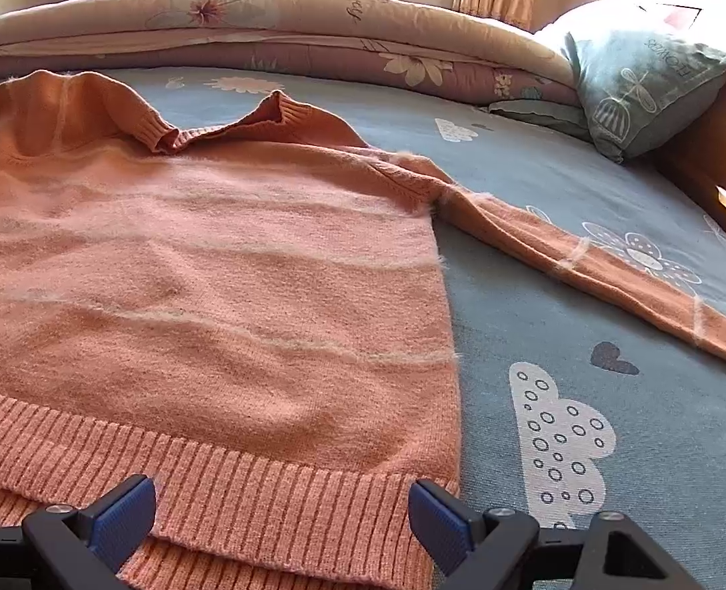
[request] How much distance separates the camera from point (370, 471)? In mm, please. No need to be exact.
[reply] 213 mm
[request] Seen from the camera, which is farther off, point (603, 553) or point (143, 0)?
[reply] point (143, 0)
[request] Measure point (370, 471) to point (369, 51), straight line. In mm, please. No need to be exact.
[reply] 1012 mm
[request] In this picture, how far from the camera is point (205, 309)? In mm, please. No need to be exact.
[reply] 281 mm
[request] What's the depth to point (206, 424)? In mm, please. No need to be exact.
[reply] 217 mm
